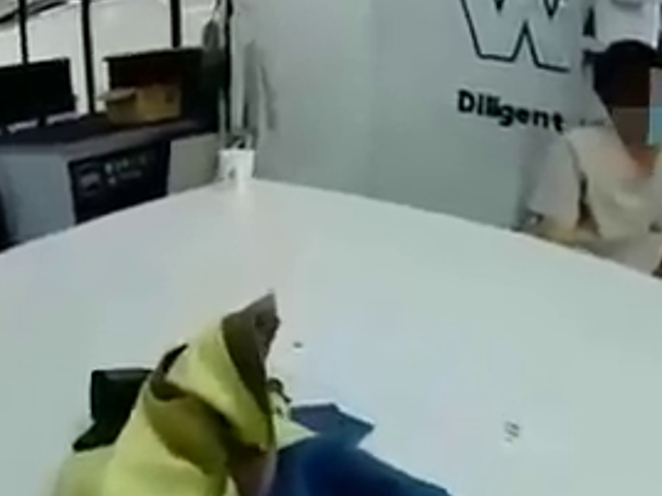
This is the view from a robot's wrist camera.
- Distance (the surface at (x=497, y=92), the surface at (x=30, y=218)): 231 centimeters
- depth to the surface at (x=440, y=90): 250 centimeters
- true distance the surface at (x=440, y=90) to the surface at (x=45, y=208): 197 centimeters
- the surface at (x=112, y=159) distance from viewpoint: 218 centimeters
